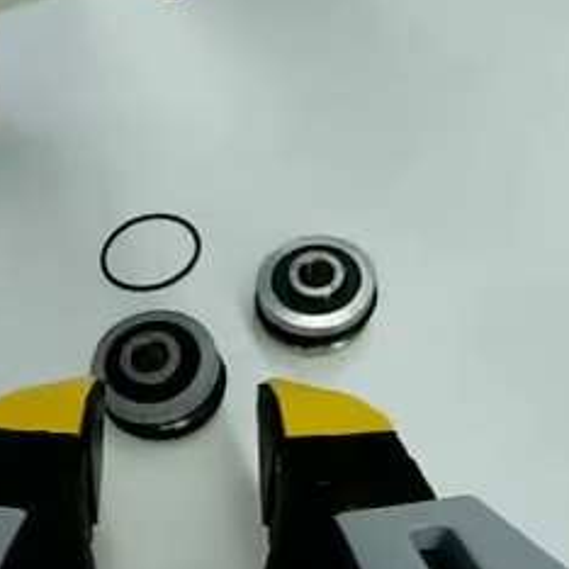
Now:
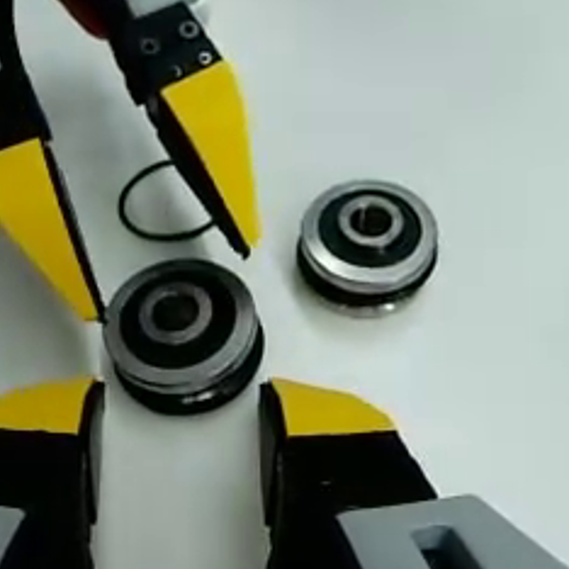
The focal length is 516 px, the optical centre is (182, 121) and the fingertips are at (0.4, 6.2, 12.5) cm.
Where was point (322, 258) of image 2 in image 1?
[275, 309]
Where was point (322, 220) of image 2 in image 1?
[274, 274]
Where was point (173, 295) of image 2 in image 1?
[147, 342]
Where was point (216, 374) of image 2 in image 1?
[187, 406]
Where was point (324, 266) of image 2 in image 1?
[278, 315]
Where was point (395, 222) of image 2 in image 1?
[337, 273]
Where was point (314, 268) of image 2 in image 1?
[269, 317]
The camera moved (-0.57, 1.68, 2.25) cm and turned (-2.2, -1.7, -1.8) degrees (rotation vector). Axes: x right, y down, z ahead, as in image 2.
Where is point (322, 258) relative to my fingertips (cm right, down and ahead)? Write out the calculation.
Same point in image 1: (275, 309)
Lens distortion: significant, but it mostly cancels in the depth
Corrected for the turn = (275, 309) rotated by (2.2, 1.7, 1.8) degrees = (284, 291)
Shift in x = 284 − 322 = -38 px
Pixels from centre = 284 − 182 = 102 px
Depth = (focal length × move right − pixels from centre × move ahead) / shift = (516 × (-0.57) − 102 × 2.25) / (-38) = (-294.12 − 229.5) / (-38) = -523.62 / (-38) = 13.8 cm
Right of the camera ≈ 3.9 cm
Down from the camera ≈ 3.9 cm
Offset = (right, down, depth) − fingertips = (3.9, 3.9, 13.8) − (0.4, 6.2, 12.5) = (3.5, -2.3, 1.3) cm
Between the fingers? no
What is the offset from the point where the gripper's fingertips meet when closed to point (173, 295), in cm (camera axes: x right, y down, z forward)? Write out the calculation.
Same point in image 1: (147, 342)
Lens distortion: too large to triangulate
Depth ≈ 13.5 cm
Right of the camera ≈ -0.2 cm
Down from the camera ≈ 4.8 cm
Offset = (right, down, depth) − fingertips = (-0.2, 4.8, 13.5) − (0.4, 6.2, 12.5) = (-0.6, -1.4, 1.0) cm
Between the fingers? maybe
